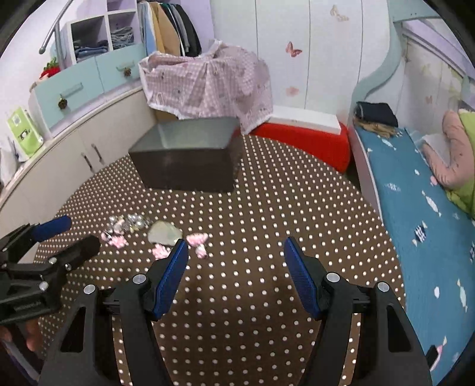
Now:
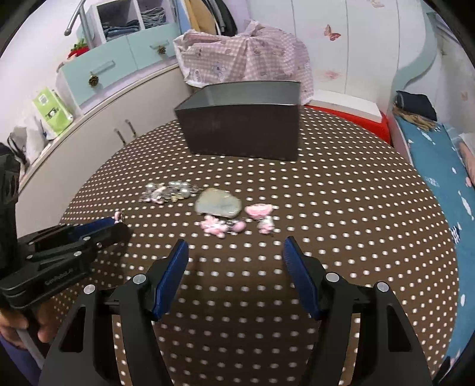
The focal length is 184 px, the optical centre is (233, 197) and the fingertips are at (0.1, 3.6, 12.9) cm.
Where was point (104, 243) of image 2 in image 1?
[73, 264]
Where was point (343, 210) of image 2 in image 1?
[269, 234]
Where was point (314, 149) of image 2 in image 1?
[251, 178]
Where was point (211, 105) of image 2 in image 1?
[159, 148]
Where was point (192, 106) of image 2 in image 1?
[144, 147]
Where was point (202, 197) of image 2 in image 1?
[153, 228]
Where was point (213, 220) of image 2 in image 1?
[161, 248]
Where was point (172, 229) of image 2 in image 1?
[132, 255]
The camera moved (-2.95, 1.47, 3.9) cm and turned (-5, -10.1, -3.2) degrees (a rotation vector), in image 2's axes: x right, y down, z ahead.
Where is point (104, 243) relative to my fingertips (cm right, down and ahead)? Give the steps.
Match in image 1: (73, 264)
Lens distortion: too large to triangulate
Estimated depth ≈ 13.2 cm
Right of the camera ≈ -11.7 cm
Down from the camera ≈ 4.1 cm
Offset = (right, down, depth) − fingertips = (-11.7, 4.1, 13.2) − (0.1, 3.6, 12.9) = (-11.8, 0.5, 0.3) cm
If I closed now, would that point be between the fingertips? no
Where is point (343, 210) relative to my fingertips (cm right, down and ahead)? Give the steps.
Match in image 1: (269, 234)
Lens distortion: too large to triangulate
Estimated depth ≈ 14.5 cm
Right of the camera ≈ 9.9 cm
Down from the camera ≈ 1.2 cm
Offset = (right, down, depth) − fingertips = (9.9, 1.2, 14.5) − (0.1, 3.6, 12.9) = (9.8, -2.4, 1.6) cm
If I closed now, would that point be between the fingertips? no
